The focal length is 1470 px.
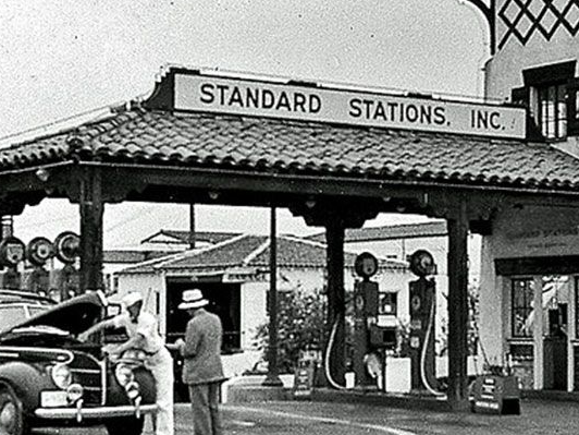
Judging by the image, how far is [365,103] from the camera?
74.2ft

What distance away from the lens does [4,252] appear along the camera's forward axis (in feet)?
69.0

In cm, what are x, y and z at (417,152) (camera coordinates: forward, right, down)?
(2181, 190, -97)

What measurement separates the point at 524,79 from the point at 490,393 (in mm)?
6962

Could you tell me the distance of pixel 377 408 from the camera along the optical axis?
73.2ft

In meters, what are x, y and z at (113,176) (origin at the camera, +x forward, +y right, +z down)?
(18.29, -2.19, -0.51)

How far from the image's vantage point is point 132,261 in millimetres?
59500

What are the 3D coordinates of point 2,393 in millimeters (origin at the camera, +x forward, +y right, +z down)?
(15329, -2996, 1830)

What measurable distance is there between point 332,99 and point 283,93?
879mm

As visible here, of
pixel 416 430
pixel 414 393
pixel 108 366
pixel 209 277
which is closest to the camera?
pixel 108 366

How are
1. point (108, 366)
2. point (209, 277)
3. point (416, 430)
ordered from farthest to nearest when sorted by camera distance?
point (209, 277), point (416, 430), point (108, 366)

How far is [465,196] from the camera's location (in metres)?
21.5

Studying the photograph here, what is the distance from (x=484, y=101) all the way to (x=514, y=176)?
2631mm

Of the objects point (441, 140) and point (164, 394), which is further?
point (441, 140)

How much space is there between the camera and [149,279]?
47920 millimetres

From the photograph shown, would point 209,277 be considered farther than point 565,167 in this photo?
Yes

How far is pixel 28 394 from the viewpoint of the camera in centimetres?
1489

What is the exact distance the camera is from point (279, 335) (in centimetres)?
3625

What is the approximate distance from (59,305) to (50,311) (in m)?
0.12

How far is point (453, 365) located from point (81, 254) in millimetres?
6351

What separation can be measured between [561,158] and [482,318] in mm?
3706

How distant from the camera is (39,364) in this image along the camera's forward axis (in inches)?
603

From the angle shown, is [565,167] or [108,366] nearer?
[108,366]
